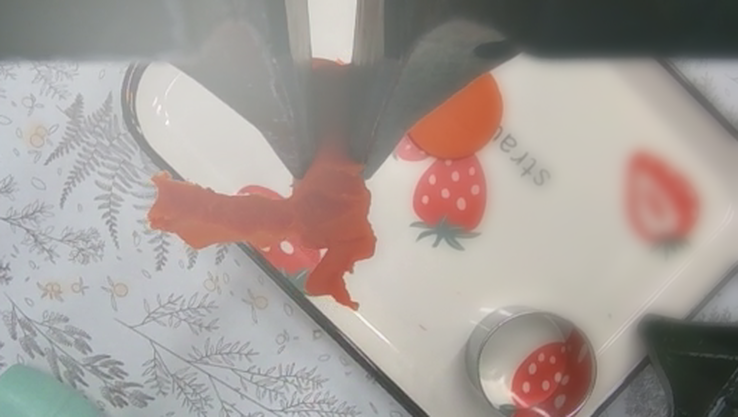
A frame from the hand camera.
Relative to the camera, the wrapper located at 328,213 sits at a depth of 13.7 cm.
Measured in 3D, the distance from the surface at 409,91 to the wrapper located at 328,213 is 5.1 cm.
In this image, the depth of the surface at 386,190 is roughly 39.6 cm.
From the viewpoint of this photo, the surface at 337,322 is 38.9 cm away.
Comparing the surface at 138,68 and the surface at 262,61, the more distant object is the surface at 138,68.
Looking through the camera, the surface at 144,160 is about 38.2 cm away.
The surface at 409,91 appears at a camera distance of 9.2 cm.
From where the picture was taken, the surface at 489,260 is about 40.3 cm away.
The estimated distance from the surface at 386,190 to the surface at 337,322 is 8.9 cm.
